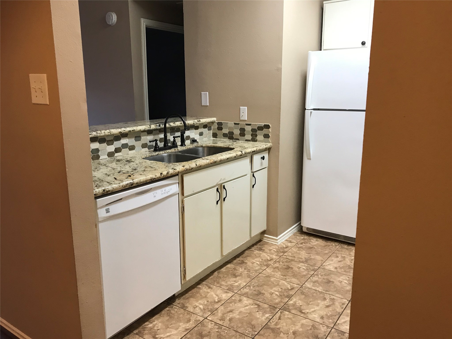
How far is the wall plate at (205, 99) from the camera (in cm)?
347.3
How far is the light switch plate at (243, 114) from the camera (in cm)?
325.4
